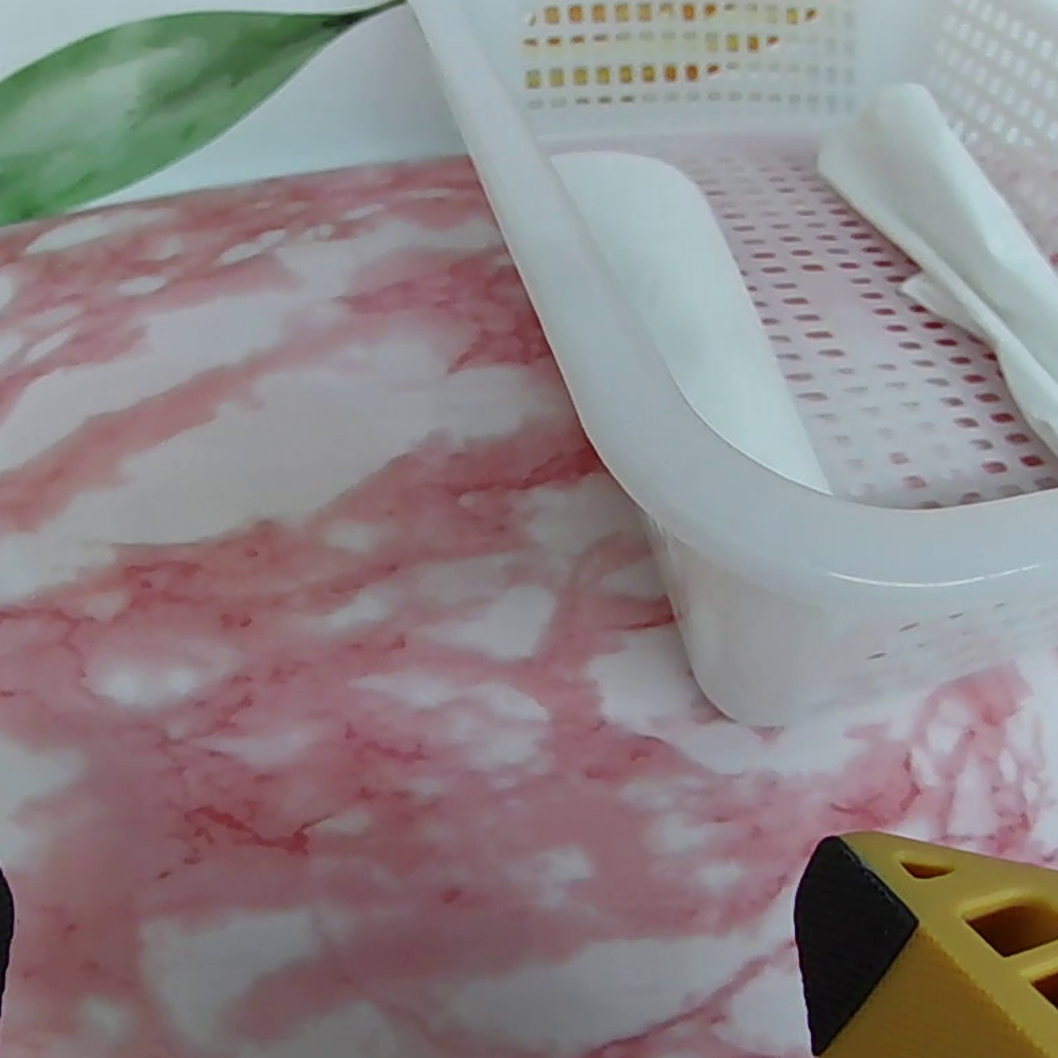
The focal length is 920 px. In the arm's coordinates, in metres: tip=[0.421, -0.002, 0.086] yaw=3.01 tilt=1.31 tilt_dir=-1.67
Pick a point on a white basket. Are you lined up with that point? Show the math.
White basket: pixel (909, 567)
Spot straight below the gripper: (405, 1018)
Offset right in the image ≈ 0.064 m
Offset up in the image ≈ 0.017 m
Image right, in the arm's axes = (cos(yaw), sin(yaw)) = (cos(3.01), sin(3.01)) = (-0.991, 0.131)
Image up, in the arm's axes = (-sin(yaw), cos(yaw)) = (-0.131, -0.991)
Move = offset right × image right + offset up × image up = 0.064 × (-0.991, 0.131) + 0.017 × (-0.131, -0.991) = (-0.066, -0.008) m
Goal = tip + move = (0.421, -0.002) + (-0.066, -0.008) = (0.355, -0.010) m
Length of the move = √((-0.066)² + (-0.008)²) = 0.066 m
Lined up (within 0.02 m)? 0.066 ≥ 0.02, so no
